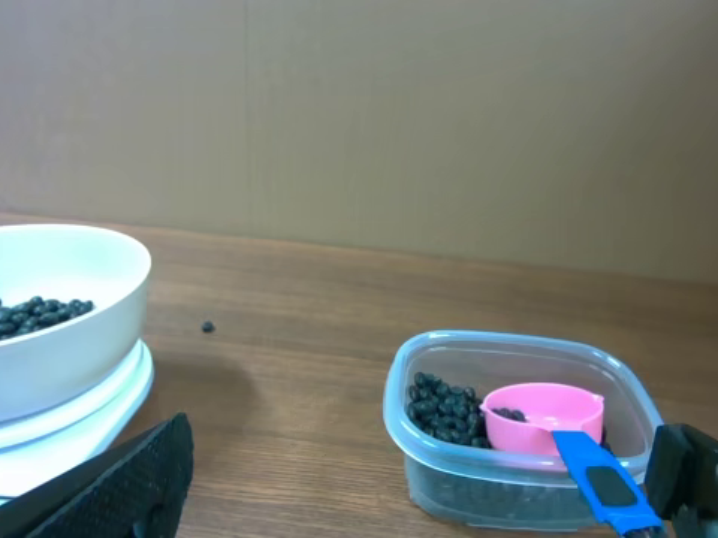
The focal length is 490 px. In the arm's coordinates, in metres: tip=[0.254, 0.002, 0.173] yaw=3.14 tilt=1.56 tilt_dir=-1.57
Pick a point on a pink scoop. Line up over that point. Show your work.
Pink scoop: at (561, 408)
Spot straight below the gripper: below the picture
Gap right in the picture: about 0.106 m
Gap up in the picture: about 0.186 m
Picture right, in the arm's axes = (cos(yaw), sin(yaw)) = (cos(3.14), sin(3.14)) = (-1.000, 0.002)
Picture up, in the arm's axes = (-sin(yaw), cos(yaw)) = (-0.002, -1.000)
Move = gap right * picture right + gap up * picture up = 0.106 * (-1.000, 0.002) + 0.186 * (-0.002, -1.000) = (-0.106, -0.186) m
Target = tip + move = (0.254, 0.002) + (-0.106, -0.186) = (0.148, -0.184) m
Distance to move = sqrt((-0.106)^2 + (-0.186)^2) = 0.214 m
Lined up already (within 0.02 m)? 0.214 >= 0.02, so no
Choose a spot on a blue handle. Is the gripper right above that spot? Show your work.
Blue handle: at (621, 508)
Spot straight below the gripper: below the picture
Gap right in the picture: about 0.088 m
Gap up in the picture: about 0.064 m
Picture right, in the arm's axes = (cos(yaw), sin(yaw)) = (cos(3.14), sin(3.14)) = (-1.000, 0.002)
Picture up, in the arm's axes = (-sin(yaw), cos(yaw)) = (-0.002, -1.000)
Move = gap right * picture right + gap up * picture up = 0.088 * (-1.000, 0.002) + 0.064 * (-0.002, -1.000) = (-0.088, -0.064) m
Target = tip + move = (0.254, 0.002) + (-0.088, -0.064) = (0.166, -0.062) m
Distance to move = sqrt((-0.088)^2 + (-0.064)^2) = 0.109 m
Lined up (within 0.02 m)? 0.109 >= 0.02, so no
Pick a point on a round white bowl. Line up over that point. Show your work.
Round white bowl: at (63, 262)
Spot straight below the gripper: below the picture
Gap right in the picture: about -0.267 m
Gap up in the picture: about 0.258 m
Picture right, in the arm's axes = (cos(yaw), sin(yaw)) = (cos(3.14), sin(3.14)) = (-1.000, 0.002)
Picture up, in the arm's axes = (-sin(yaw), cos(yaw)) = (-0.002, -1.000)
Move = gap right * picture right + gap up * picture up = -0.267 * (-1.000, 0.002) + 0.258 * (-0.002, -1.000) = (0.266, -0.259) m
Target = tip + move = (0.254, 0.002) + (0.266, -0.259) = (0.520, -0.257) m
Distance to move = sqrt(0.266^2 + (-0.259)^2) = 0.371 m
Lined up already (within 0.02 m)? 0.371 >= 0.02, so no
